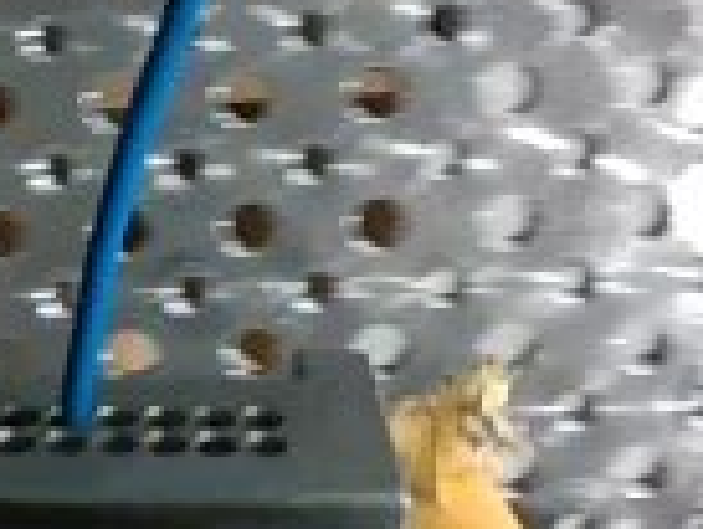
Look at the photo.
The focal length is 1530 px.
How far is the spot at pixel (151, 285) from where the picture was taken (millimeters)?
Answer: 244mm.
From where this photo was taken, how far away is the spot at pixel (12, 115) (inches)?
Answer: 9.4in from the camera.
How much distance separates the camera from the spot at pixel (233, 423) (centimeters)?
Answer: 12.4cm or so.
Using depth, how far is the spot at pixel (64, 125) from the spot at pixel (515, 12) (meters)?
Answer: Just about 0.072m.
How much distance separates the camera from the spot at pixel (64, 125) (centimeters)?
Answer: Roughly 24.0cm from the viewpoint.
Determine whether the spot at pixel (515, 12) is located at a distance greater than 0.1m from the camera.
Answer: Yes.
